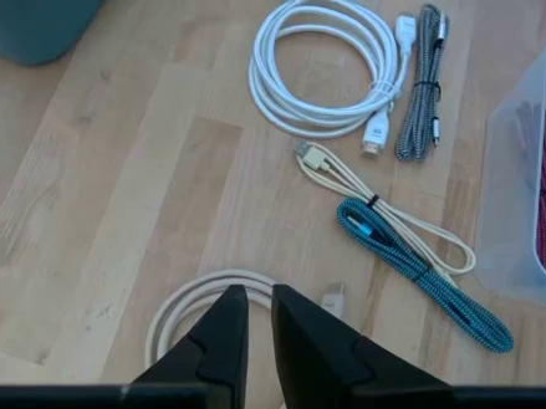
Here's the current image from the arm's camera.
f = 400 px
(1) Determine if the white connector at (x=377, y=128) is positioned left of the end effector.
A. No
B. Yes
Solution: A
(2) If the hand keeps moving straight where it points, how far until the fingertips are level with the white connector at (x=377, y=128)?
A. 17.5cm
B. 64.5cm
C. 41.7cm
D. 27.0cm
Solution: D
